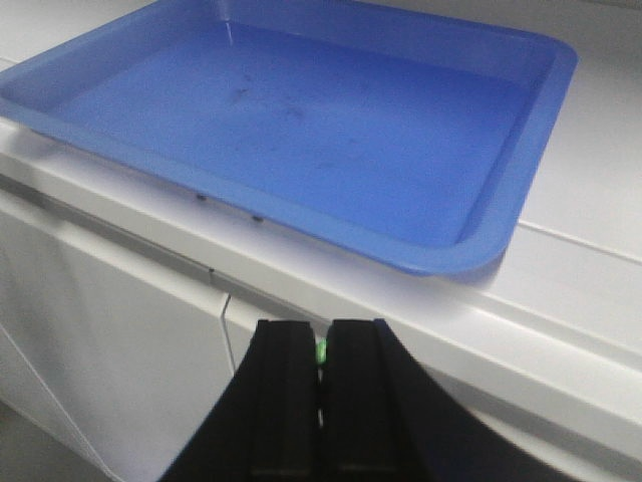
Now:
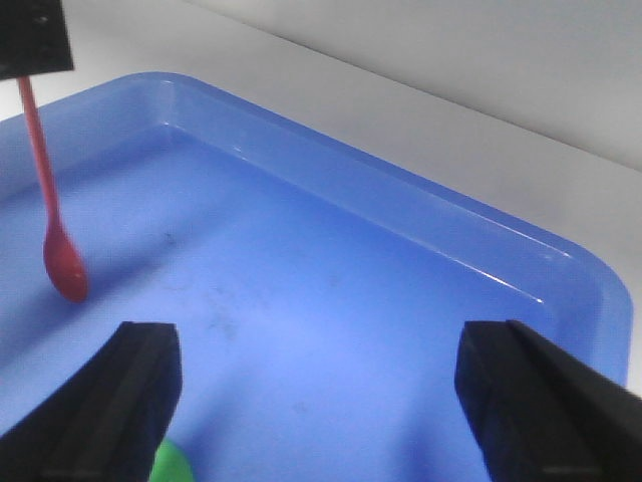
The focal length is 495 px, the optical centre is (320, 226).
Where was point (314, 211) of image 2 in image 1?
[346, 53]
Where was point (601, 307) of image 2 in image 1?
[553, 62]
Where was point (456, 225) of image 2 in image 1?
[450, 36]
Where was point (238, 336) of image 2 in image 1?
[305, 117]
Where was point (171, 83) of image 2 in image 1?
out of view
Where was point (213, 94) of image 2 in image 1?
out of view
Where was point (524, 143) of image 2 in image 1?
out of view
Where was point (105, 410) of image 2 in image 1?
on the gripper
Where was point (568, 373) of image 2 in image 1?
on the gripper
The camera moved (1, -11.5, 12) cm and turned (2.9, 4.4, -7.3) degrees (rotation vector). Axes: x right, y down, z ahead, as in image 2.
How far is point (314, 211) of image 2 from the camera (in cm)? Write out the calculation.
In image 1: (346, 53)
Lens distortion: small
With the camera's turn undone = (346, 53) rotated by (-2.9, -4.4, 7.3) degrees = (328, 83)
Disparity in y = 83 - 211 = -128 px
Pixels from centre = 83 - 226 = -143 px
Depth = (focal length * move down - pixels from centre * move ahead) / disparity = (495 * (-11.5) - (-143) * 12) / (-128) = (-5692.5 - (-1716)) / (-128) = -3976.5 / (-128) = 31.1 cm
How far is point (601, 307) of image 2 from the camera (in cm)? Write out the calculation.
In image 1: (553, 62)
Lens distortion: small
With the camera's turn undone = (553, 62) rotated by (-2.9, -4.4, 7.3) degrees = (522, 121)
Disparity in y = 121 - 307 = -186 px
Pixels from centre = 121 - 226 = -105 px
Depth = (focal length * move down - pixels from centre * move ahead) / disparity = (495 * (-11.5) - (-105) * 12) / (-186) = (-5692.5 - (-1260)) / (-186) = -4432.5 / (-186) = 23.8 cm
